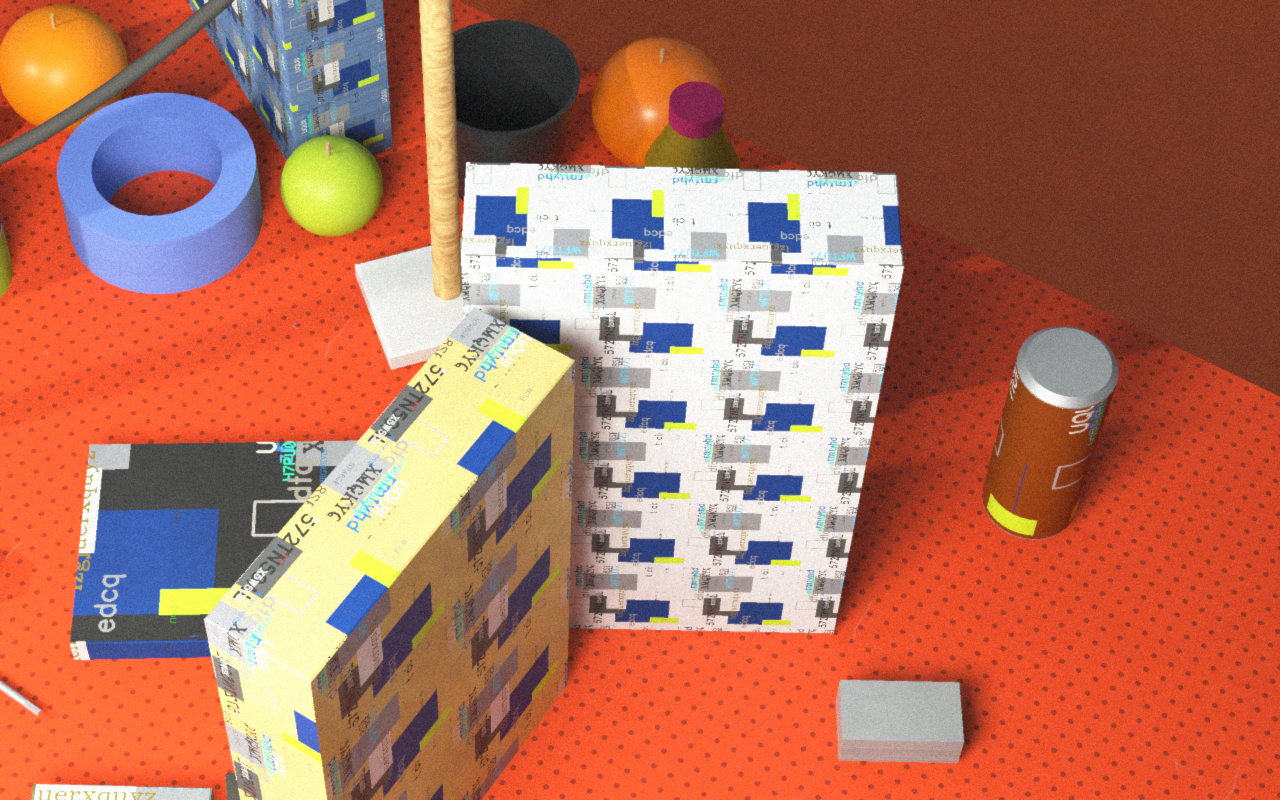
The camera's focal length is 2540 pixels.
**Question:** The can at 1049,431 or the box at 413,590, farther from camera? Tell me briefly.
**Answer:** The can is deeper.

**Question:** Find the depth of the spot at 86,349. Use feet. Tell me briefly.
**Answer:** Maybe 4.8 feet.

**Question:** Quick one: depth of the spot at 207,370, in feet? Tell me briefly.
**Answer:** Estimated at 4.8 feet.

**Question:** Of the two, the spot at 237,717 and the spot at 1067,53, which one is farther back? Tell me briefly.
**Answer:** Probably the spot at 1067,53.

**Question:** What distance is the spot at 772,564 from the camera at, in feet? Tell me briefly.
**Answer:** The spot at 772,564 sits about 4.3 feet away.

